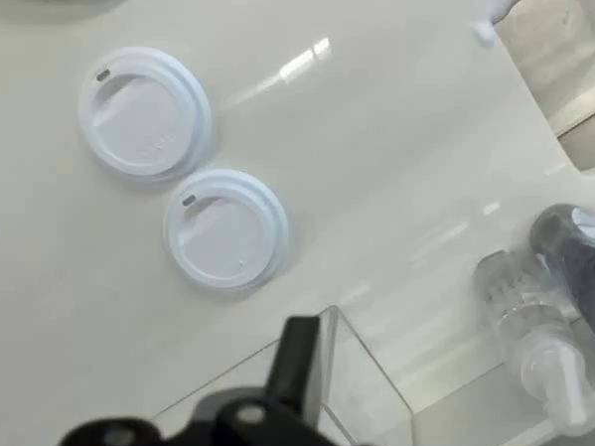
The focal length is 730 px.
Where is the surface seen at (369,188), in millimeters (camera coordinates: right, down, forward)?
(52, -25, 529)

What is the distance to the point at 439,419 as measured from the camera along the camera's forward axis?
53.5 cm

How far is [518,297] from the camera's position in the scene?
0.47 meters

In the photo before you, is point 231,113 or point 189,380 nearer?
point 231,113

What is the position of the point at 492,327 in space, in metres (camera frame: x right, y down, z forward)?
(0.135, 0.072, 0.491)

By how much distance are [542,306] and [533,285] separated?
3.7 cm

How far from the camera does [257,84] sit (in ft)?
1.70

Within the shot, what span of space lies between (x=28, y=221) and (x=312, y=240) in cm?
20.7

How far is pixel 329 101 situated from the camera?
51.7 cm

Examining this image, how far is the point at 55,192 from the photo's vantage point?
1.813 ft

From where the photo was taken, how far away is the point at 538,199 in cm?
51.8

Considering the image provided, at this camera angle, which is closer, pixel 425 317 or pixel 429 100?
pixel 429 100

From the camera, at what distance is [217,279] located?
0.54m

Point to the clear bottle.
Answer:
(519, 307)

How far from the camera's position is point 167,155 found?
52.1 cm

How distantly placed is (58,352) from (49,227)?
0.10 meters

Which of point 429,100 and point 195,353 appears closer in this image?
point 429,100

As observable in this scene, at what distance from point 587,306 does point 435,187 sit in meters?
0.16
